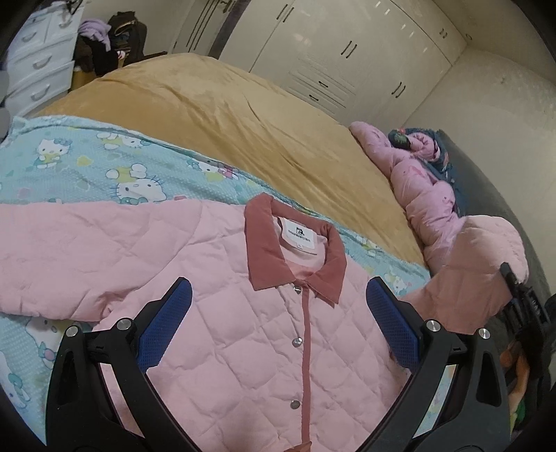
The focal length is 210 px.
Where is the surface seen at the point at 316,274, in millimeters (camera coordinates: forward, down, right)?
(386, 99, 71)

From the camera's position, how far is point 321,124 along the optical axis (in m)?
1.188

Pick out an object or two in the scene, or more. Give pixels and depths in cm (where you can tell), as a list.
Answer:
- tan-covered bed [226, 115]: 64.8 cm
- cartoon-print blue sheet [87, 167]

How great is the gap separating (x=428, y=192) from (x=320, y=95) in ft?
6.134

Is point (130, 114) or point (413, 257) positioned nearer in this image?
point (130, 114)

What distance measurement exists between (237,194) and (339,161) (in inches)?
25.14

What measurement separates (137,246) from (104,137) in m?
0.305

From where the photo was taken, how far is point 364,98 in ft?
6.982

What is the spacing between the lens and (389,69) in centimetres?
177.8

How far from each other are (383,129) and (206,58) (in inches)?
90.64

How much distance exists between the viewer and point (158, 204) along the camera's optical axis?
0.973 feet

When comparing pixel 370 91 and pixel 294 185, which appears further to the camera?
pixel 370 91

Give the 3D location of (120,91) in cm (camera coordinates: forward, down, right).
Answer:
(44.1, -40.5, -49.2)

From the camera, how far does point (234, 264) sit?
0.317 meters

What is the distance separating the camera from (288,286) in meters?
0.344

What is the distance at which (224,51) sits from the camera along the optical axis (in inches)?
68.97

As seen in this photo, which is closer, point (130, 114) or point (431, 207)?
point (130, 114)

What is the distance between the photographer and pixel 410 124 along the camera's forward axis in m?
2.196
